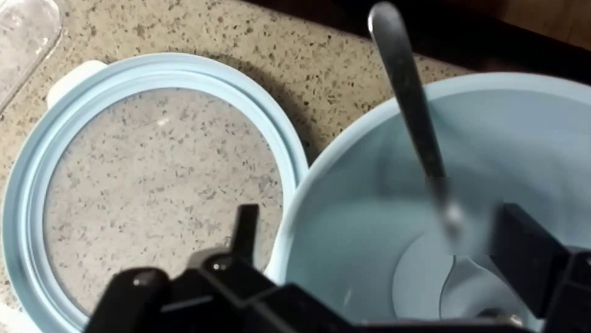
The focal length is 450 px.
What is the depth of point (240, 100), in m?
0.281
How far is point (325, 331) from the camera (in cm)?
8.6
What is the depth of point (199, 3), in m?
0.309
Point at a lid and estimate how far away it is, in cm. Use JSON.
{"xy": [162, 146], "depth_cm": 28.3}
